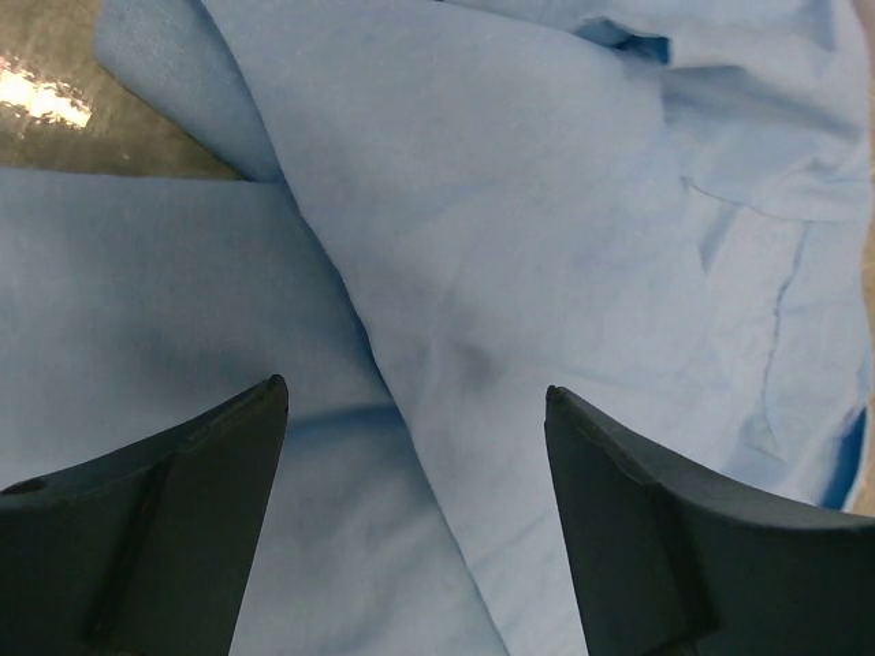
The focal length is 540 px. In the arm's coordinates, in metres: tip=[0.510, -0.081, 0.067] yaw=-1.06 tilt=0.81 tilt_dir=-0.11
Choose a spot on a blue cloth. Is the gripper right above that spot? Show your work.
Blue cloth: at (606, 198)
Going straight down, the gripper lands at: (352, 354)
Gap right in the picture ≈ 0.112 m
Gap up in the picture ≈ 0.053 m
Picture right, in the arm's axes = (cos(yaw), sin(yaw)) = (cos(-1.06), sin(-1.06)) = (0.489, -0.872)
Picture up, in the arm's axes = (-sin(yaw), cos(yaw)) = (0.872, 0.489)
Move = gap right · picture right + gap up · picture up = 0.112 · (0.489, -0.872) + 0.053 · (0.872, 0.489) = (0.101, -0.072) m
New position = tip + move = (0.510, -0.081) + (0.101, -0.072) = (0.611, -0.153) m
Distance to move = √(0.101² + (-0.072)²) = 0.124 m
Lined up (within 0.02 m)? 0.124 ≥ 0.02, so no
